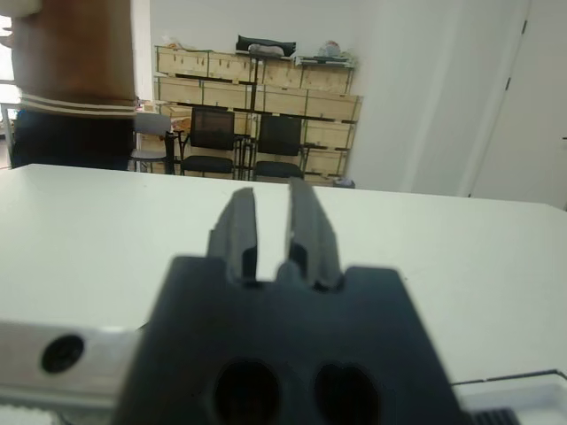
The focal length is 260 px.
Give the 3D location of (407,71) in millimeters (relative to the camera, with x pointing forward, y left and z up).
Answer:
(2249, -1202, 1234)

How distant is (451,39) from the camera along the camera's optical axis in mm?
2118

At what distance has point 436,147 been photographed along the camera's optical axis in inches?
94.32

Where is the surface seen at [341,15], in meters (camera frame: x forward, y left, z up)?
(2.547, -0.721, 1.947)

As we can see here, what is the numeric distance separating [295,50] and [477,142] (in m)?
1.850

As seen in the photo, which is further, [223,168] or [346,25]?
[346,25]

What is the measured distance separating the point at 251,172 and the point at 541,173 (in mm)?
2158

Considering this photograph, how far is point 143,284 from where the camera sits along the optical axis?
0.254 m

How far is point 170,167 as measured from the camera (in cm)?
203.5

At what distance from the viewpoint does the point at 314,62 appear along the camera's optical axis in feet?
8.135

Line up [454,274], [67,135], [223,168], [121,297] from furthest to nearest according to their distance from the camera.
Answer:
1. [223,168]
2. [67,135]
3. [454,274]
4. [121,297]

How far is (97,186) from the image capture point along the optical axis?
19.94 inches

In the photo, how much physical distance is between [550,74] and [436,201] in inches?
83.32

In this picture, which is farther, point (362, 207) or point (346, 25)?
point (346, 25)

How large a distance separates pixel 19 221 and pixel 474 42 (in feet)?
9.927

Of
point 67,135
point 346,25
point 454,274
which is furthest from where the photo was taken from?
point 346,25

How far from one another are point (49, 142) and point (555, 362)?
1008 mm

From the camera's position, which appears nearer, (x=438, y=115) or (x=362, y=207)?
(x=362, y=207)

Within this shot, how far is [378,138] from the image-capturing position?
97.02 inches

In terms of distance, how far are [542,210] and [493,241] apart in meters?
0.421

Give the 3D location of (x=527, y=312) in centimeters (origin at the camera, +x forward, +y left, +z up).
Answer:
(26.9, -27.5, -10.5)

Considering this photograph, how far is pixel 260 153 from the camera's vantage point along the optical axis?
8.071ft

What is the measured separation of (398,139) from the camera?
2435mm
